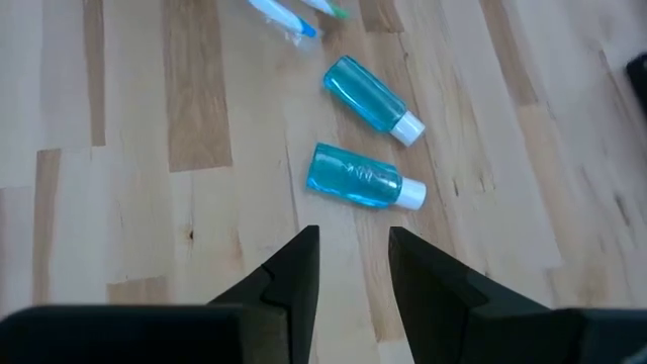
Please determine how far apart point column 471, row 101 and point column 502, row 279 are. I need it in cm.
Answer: Roughly 15.9 cm
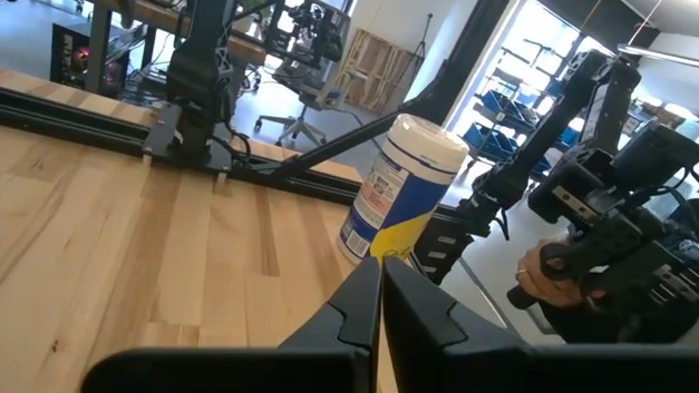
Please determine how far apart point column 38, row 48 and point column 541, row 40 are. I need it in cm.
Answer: Roughly 521.4 cm
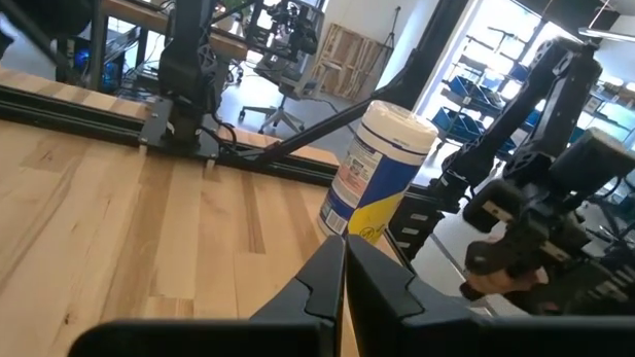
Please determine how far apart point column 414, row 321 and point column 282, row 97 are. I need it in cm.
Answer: Roughly 360.0 cm
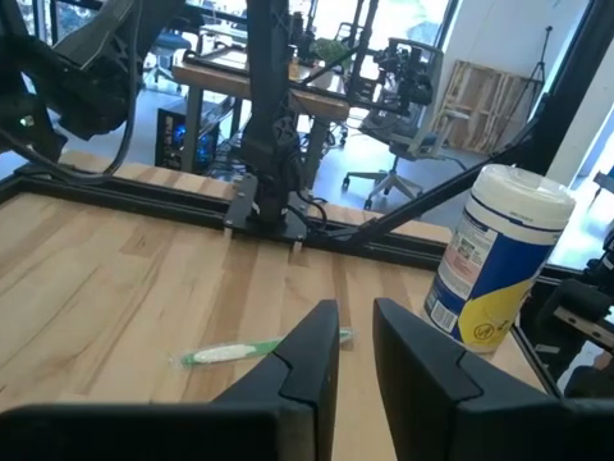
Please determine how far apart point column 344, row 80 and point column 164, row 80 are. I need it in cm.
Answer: Roughly 300.8 cm
